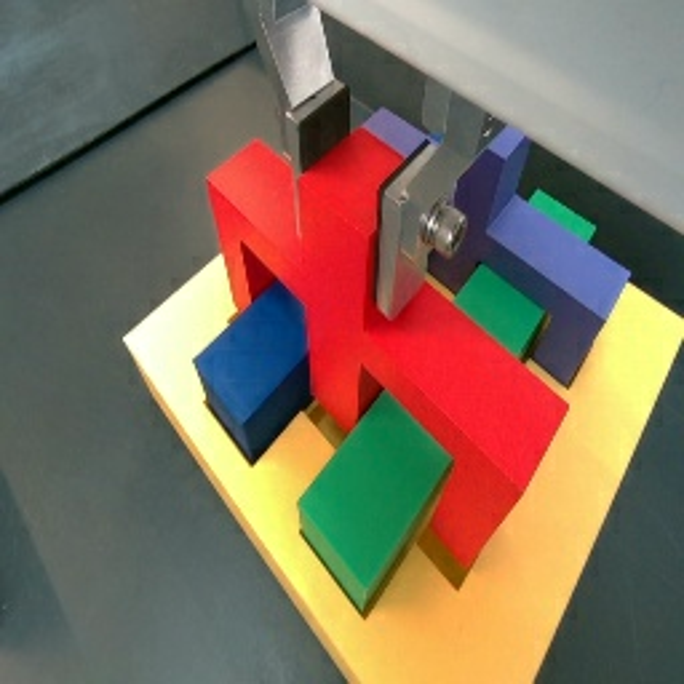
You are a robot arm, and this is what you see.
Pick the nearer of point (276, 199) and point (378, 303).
point (378, 303)
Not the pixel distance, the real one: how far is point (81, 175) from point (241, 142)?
14.8 cm
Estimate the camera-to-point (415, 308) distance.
14.7 cm
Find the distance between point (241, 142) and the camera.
40.2 cm
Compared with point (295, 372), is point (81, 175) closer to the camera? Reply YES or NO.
NO
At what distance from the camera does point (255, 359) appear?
19.3 cm
